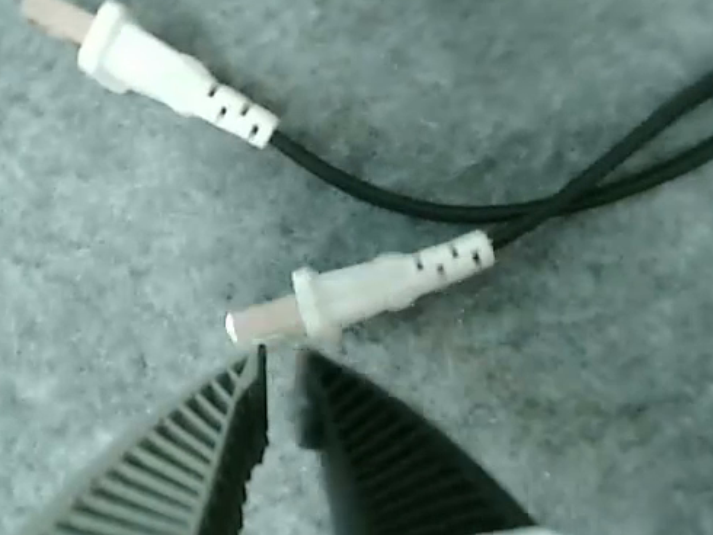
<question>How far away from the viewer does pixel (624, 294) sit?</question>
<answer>126 millimeters</answer>
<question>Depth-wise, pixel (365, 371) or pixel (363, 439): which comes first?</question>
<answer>pixel (363, 439)</answer>
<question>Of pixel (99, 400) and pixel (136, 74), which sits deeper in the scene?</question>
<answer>pixel (99, 400)</answer>
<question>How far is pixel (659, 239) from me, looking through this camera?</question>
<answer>123 millimeters</answer>
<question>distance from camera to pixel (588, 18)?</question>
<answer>116 millimeters</answer>
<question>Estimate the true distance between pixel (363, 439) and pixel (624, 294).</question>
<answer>61 millimeters</answer>
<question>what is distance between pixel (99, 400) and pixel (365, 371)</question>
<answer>58 millimeters</answer>
